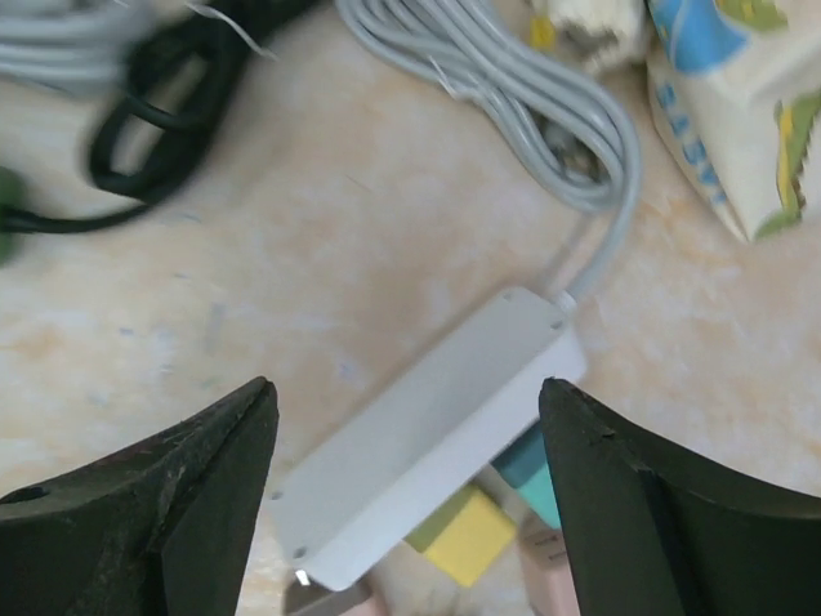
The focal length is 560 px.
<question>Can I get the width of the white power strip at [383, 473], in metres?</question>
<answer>0.06 metres</answer>
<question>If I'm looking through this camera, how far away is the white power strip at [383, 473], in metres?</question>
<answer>0.24 metres</answer>
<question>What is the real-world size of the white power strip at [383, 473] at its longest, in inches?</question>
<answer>6 inches</answer>
